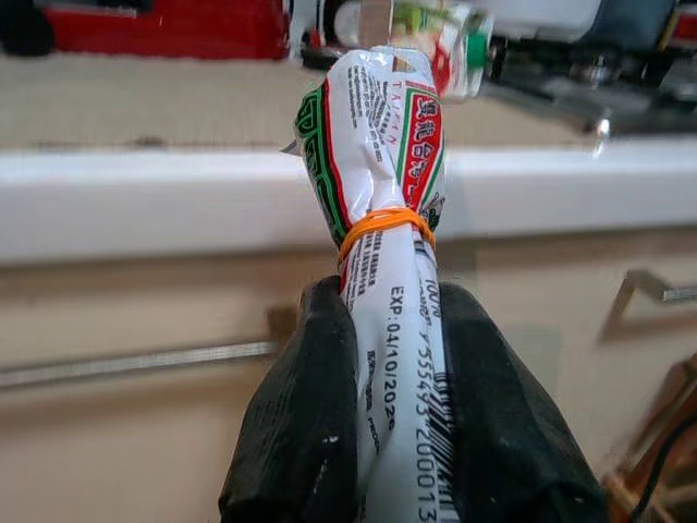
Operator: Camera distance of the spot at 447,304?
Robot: 0.077m
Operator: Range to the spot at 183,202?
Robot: 0.204m
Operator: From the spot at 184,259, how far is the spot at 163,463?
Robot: 0.176m
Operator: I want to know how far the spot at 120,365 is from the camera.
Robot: 0.246m
